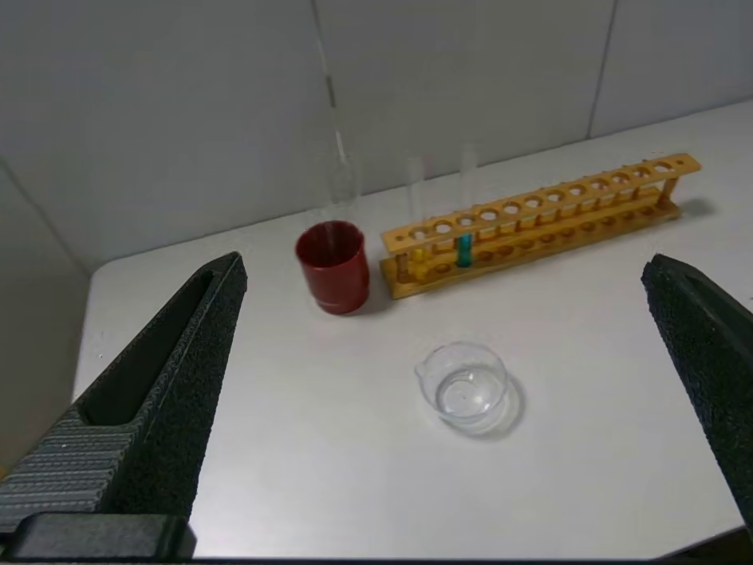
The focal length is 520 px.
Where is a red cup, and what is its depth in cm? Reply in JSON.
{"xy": [332, 242], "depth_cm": 62.3}
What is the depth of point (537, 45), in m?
0.69
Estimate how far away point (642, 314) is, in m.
0.59
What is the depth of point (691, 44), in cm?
75.5
